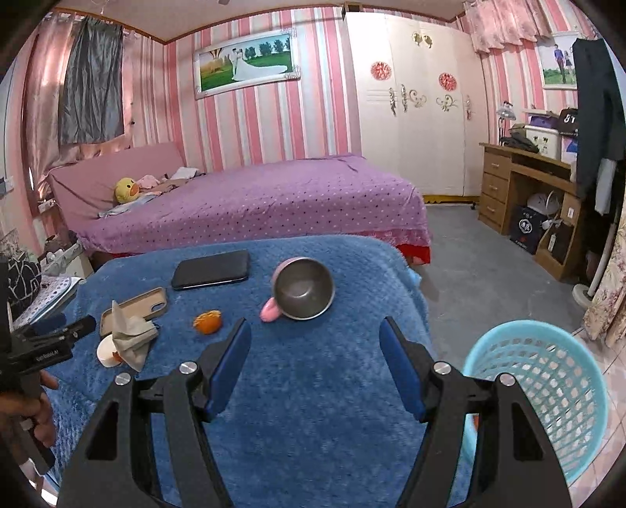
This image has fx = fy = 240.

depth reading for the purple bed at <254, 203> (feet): 3.3
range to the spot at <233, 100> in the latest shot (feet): 7.6
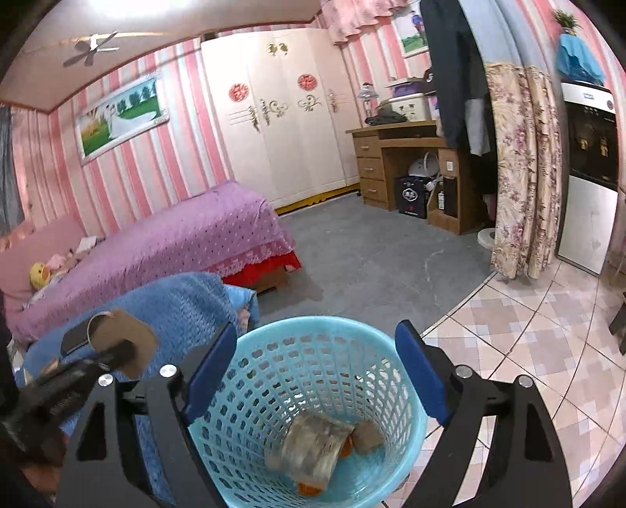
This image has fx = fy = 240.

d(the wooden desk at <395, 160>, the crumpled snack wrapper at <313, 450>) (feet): 6.4
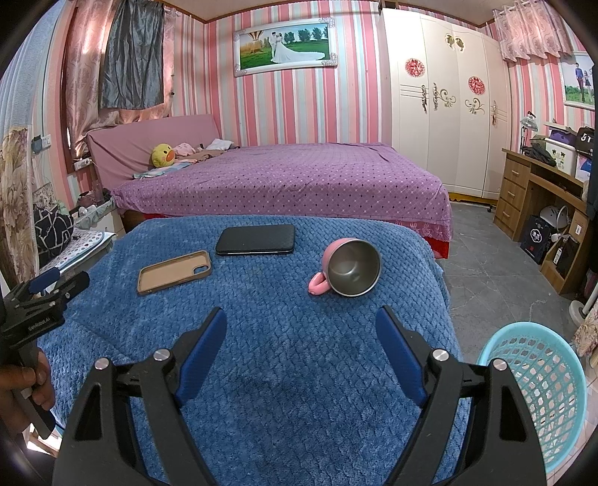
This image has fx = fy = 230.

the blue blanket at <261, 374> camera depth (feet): 0.7
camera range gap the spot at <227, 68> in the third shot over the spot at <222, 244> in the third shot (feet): 6.0
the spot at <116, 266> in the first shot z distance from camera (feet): 1.5
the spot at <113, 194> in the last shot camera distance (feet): 3.9
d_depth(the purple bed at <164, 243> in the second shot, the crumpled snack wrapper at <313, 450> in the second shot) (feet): 2.2
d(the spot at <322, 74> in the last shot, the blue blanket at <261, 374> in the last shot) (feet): 9.8
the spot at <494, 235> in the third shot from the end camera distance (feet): 5.1
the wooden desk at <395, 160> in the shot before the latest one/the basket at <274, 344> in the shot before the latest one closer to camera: basket
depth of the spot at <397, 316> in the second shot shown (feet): 3.0
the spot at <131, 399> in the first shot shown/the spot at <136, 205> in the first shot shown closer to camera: spot at <131, 399> in the first shot shown
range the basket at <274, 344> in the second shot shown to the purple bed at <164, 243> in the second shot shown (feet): 3.0
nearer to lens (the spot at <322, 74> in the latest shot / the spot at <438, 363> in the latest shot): spot at <438, 363> in the latest shot
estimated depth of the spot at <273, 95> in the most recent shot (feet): 8.0
